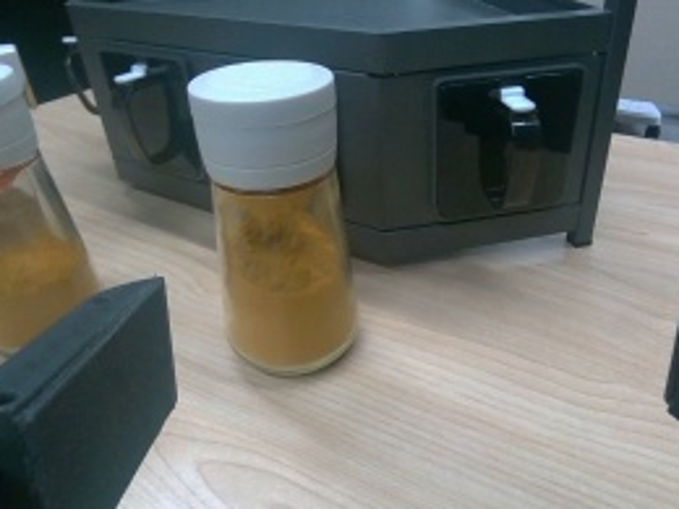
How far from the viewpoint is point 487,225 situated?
337 millimetres

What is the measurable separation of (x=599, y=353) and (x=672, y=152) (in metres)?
0.292

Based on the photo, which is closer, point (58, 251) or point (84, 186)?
point (58, 251)

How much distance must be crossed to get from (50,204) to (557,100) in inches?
10.28

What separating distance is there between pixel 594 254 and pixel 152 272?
28.0cm

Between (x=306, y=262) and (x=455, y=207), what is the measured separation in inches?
4.72

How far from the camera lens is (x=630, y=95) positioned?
1.498m

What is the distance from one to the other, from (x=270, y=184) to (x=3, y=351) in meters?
0.183

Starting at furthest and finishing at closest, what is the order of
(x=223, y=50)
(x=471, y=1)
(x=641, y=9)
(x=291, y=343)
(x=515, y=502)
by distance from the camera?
(x=641, y=9)
(x=471, y=1)
(x=223, y=50)
(x=291, y=343)
(x=515, y=502)

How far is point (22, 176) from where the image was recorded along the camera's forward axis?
0.857ft

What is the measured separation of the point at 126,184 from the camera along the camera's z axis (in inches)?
19.16

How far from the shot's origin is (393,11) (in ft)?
1.354

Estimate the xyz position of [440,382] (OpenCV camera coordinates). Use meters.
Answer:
(0.048, 0.061, 0.267)

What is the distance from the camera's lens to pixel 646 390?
25.3 cm

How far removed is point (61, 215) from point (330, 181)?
0.145 m

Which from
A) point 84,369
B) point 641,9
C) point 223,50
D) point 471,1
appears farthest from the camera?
point 641,9

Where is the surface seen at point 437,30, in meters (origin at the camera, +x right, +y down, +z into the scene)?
(0.047, -0.107, 0.271)

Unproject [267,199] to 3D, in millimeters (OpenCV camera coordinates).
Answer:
(-28, -21, 225)

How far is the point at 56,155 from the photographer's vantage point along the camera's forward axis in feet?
1.812

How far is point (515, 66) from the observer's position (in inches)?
11.31

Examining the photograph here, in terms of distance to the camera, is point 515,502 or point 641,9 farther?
point 641,9

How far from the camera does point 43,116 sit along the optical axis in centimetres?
65.9

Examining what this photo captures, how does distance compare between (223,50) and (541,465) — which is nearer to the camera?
(541,465)
